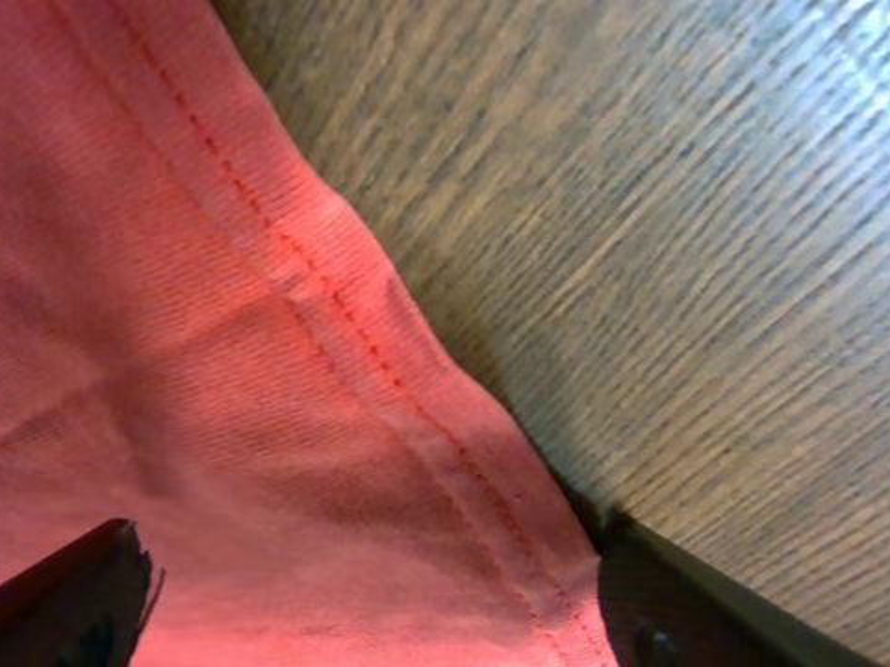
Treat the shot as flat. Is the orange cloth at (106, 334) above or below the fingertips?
above
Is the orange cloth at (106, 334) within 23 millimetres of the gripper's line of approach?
no
